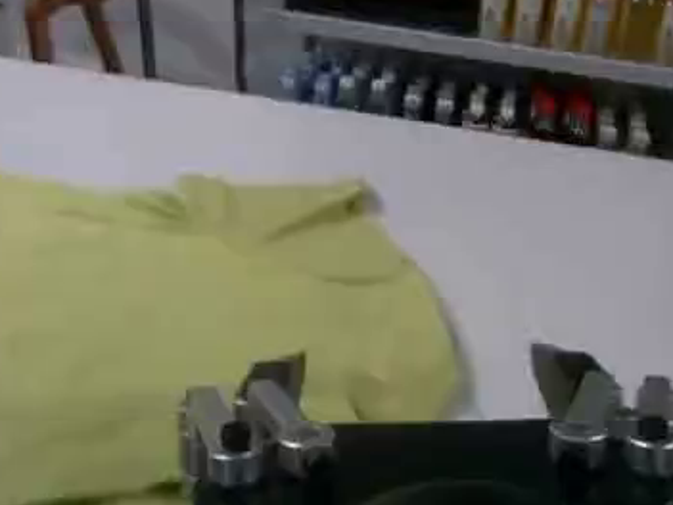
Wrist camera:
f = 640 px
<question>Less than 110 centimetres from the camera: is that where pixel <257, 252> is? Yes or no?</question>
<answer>Yes.</answer>
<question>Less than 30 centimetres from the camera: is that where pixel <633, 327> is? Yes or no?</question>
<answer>No.</answer>
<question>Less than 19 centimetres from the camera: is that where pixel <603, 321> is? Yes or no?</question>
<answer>No.</answer>
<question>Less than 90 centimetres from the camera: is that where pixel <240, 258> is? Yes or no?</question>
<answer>Yes.</answer>
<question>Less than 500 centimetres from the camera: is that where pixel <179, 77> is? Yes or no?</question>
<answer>Yes.</answer>
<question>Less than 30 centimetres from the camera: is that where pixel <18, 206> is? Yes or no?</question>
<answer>No.</answer>
